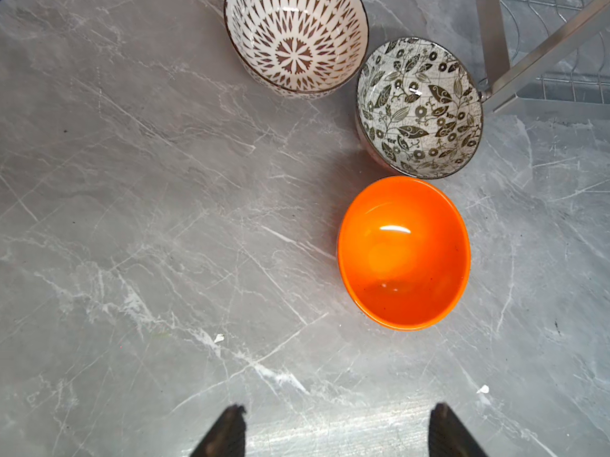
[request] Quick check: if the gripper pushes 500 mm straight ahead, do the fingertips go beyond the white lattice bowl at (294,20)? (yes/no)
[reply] yes
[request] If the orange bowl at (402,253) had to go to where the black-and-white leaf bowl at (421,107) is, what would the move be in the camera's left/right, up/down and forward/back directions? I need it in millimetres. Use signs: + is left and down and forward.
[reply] [-23, -131, 31]
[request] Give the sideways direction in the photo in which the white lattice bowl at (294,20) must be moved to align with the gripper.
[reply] right
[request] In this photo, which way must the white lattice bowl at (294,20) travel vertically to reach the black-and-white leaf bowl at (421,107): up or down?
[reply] down
